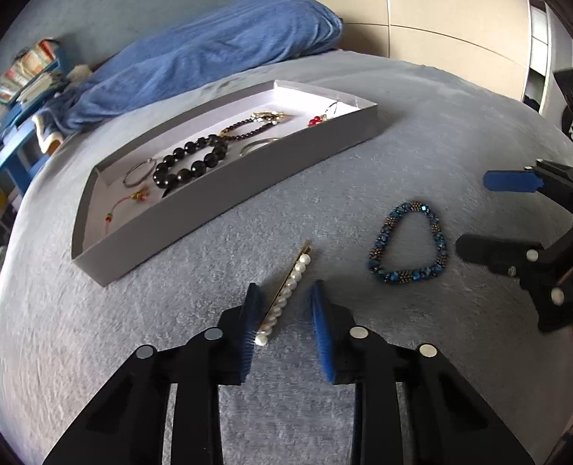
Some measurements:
depth at the point at (454, 344): 8.3 cm
closer one (the point at (145, 116), the point at (399, 348)): the point at (399, 348)
camera proximity the point at (474, 300) vs the point at (118, 219): the point at (474, 300)
